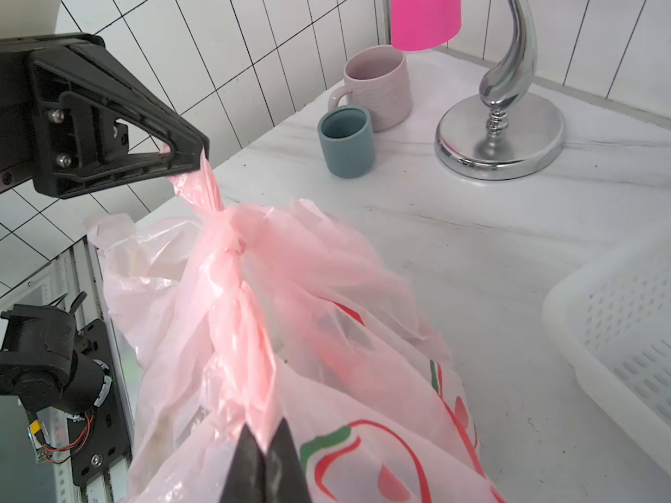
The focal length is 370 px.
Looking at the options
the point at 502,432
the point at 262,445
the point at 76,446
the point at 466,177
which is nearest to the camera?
the point at 262,445

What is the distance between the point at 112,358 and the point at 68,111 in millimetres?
387

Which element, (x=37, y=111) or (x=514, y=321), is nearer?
(x=37, y=111)

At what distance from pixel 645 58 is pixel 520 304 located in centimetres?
33.5

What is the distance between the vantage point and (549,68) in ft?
1.99

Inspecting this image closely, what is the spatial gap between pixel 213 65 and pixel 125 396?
0.49m

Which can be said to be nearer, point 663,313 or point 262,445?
point 262,445

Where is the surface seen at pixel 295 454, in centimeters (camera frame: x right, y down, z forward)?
(-0.9, 4.0, 7.9)

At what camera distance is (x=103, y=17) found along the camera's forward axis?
43.8cm

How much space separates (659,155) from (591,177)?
0.224ft

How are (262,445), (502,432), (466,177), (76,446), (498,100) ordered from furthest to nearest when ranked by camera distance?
(466,177) → (498,100) → (76,446) → (502,432) → (262,445)

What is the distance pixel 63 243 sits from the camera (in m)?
0.58

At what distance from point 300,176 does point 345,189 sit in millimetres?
84

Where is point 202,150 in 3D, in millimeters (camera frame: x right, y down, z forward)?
(-68, -48, 173)

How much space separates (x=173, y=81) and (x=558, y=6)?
0.56 m

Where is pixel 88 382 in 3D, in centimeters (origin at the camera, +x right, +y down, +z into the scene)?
(-28.9, 14.4, 38.5)

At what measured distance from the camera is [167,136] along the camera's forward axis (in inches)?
6.49

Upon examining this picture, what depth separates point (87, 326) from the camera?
47.3 centimetres

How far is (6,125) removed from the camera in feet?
0.44

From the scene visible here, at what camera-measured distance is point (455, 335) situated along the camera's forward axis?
0.41 m

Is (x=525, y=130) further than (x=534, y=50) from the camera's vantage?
Yes

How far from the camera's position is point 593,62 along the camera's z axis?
0.56 metres

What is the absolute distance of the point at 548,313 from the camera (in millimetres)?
302
